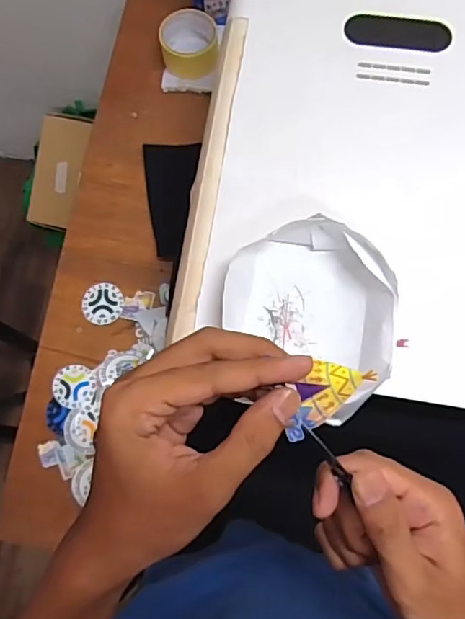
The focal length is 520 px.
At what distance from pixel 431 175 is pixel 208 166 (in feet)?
0.81

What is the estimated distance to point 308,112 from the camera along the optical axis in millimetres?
599

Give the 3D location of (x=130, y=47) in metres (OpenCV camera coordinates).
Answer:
(-0.159, -0.411, 0.823)

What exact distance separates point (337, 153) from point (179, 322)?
0.853 ft

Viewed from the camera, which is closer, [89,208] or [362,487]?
[362,487]

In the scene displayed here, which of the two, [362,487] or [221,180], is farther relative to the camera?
[221,180]

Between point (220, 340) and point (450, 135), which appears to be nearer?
point (220, 340)

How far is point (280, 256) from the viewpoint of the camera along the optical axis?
553 mm

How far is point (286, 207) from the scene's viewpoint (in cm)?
58.1

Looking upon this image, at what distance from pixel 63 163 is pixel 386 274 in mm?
966

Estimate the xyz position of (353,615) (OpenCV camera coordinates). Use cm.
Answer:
(9.0, 22.9, 38.7)

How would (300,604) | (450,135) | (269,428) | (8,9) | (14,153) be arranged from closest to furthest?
(269,428) → (300,604) → (450,135) → (8,9) → (14,153)

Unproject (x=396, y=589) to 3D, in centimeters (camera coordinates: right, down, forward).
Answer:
(8.4, 14.4, 26.8)

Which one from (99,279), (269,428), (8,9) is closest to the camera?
(269,428)

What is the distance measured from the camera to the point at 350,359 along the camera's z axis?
518 millimetres

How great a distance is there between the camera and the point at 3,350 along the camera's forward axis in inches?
59.88

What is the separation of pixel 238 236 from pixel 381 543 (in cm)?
37.0

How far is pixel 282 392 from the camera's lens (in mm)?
258

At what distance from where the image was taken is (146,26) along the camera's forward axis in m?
0.83

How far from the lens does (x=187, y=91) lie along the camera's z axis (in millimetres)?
814

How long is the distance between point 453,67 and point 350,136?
143mm

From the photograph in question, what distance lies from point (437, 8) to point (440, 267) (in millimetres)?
317

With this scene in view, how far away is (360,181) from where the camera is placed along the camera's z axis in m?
0.58
